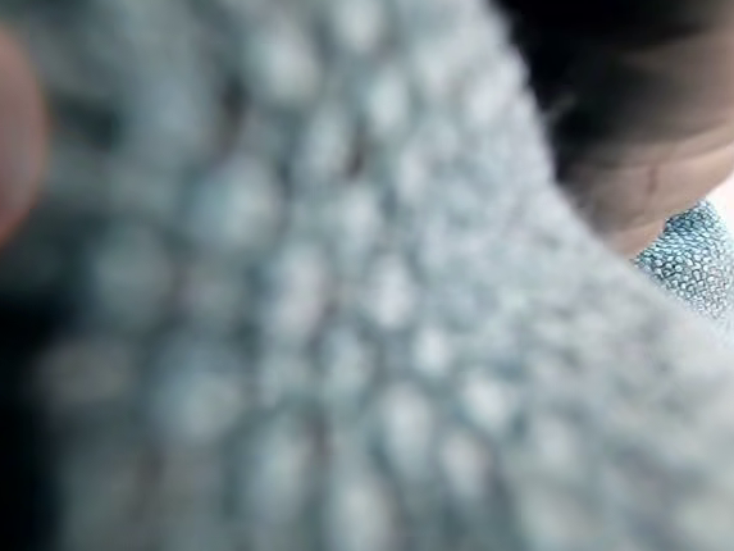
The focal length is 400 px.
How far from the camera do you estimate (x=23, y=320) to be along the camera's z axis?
3.9 cm

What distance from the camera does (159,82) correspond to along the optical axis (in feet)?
0.101

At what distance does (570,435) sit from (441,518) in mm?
12

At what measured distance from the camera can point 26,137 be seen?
1.09 inches

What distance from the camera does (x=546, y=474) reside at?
3.0cm

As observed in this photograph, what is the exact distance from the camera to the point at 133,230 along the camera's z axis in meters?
0.043

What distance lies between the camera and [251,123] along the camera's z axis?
1.32 inches

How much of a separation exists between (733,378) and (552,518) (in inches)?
0.86

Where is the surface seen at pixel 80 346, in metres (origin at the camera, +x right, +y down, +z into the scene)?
(-0.029, 0.007, 0.040)

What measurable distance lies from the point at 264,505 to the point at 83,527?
0.038ft

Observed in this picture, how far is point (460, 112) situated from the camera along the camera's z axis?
40 millimetres

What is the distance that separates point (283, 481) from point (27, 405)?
2.0 centimetres

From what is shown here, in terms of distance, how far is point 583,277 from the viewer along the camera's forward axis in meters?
0.038

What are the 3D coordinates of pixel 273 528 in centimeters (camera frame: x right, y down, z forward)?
(-0.6, 1.7, 2.7)

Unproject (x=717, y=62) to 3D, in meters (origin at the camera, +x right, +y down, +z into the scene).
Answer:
(0.040, -0.025, 0.047)

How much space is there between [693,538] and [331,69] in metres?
0.046

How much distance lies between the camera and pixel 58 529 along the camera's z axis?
2.5 cm
